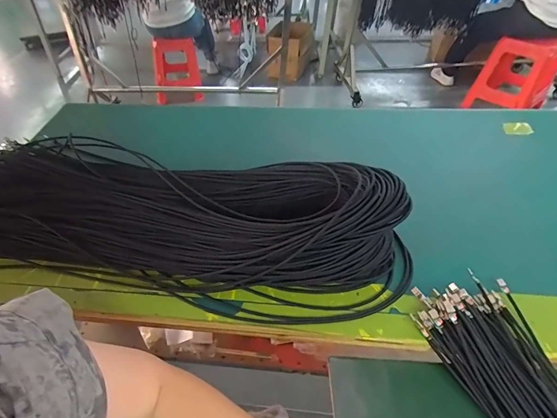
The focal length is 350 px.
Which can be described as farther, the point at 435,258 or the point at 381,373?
the point at 435,258

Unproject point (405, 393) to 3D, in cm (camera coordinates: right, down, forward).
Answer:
(13.9, 20.7, 40.7)

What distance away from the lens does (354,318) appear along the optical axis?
47.3cm

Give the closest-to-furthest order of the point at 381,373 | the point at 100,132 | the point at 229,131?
1. the point at 381,373
2. the point at 100,132
3. the point at 229,131

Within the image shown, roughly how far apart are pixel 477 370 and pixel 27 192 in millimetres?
691

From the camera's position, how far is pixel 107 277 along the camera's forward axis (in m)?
0.50

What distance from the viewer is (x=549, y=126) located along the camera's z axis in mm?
805

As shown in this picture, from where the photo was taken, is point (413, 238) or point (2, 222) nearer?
point (2, 222)

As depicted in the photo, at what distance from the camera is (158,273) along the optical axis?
0.50 meters

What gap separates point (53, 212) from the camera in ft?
1.67

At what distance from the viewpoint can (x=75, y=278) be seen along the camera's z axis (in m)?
0.49

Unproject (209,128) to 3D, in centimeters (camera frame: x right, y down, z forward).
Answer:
(-20.5, -23.6, 100.2)

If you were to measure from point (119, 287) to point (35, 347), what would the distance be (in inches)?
10.55

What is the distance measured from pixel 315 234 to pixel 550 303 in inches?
12.95

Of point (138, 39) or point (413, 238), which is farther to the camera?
point (138, 39)

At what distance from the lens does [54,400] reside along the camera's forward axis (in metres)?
0.22

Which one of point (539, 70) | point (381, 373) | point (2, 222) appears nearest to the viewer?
point (381, 373)

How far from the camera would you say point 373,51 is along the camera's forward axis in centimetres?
261.0

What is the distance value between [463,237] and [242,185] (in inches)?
24.05

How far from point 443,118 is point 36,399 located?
2.951ft

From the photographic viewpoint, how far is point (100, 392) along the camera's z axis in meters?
0.27

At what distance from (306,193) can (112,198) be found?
31.5 cm

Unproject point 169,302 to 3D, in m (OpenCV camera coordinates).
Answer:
(-0.153, 0.130, 0.467)
